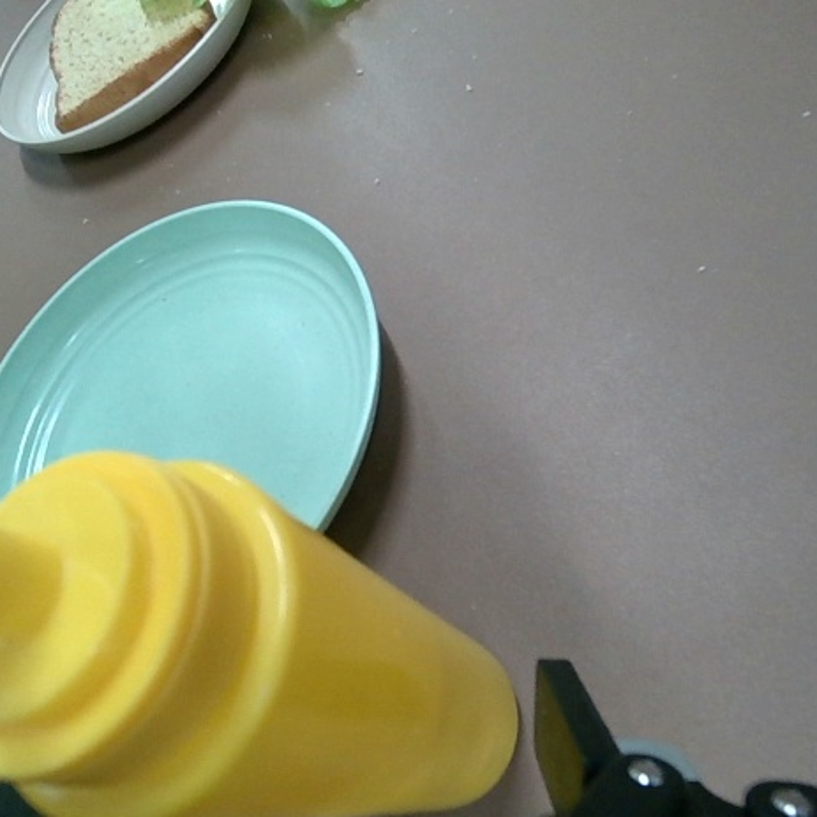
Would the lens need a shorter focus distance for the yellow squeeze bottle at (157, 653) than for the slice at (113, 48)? yes
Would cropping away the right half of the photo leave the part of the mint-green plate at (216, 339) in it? yes
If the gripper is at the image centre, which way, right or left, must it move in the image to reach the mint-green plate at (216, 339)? left
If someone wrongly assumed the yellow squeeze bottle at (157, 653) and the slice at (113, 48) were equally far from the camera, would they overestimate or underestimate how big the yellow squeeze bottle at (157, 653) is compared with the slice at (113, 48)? overestimate
